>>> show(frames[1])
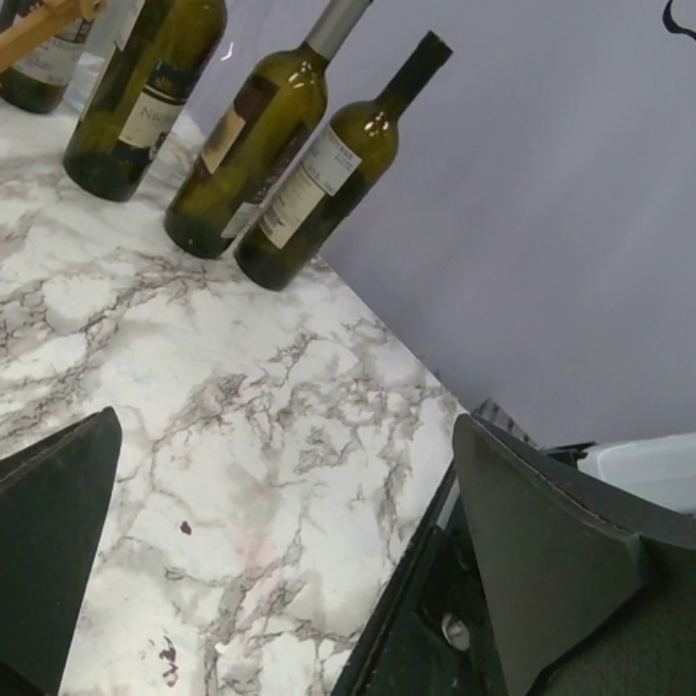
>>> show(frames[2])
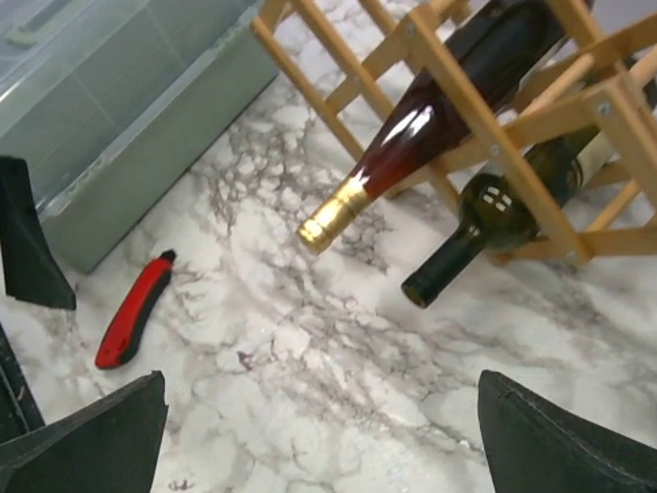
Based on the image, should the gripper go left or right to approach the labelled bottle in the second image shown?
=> right
